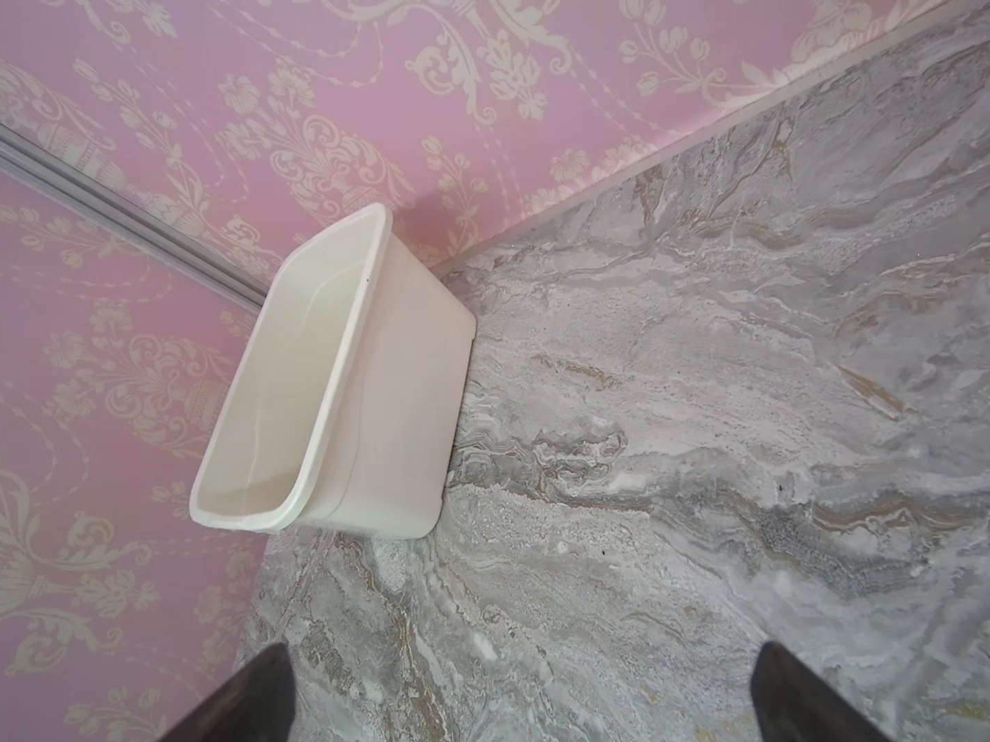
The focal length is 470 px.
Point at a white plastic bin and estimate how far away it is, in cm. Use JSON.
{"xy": [329, 447], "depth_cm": 40.8}
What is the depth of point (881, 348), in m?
0.332
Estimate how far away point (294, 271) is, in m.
0.607
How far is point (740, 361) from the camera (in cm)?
38.9
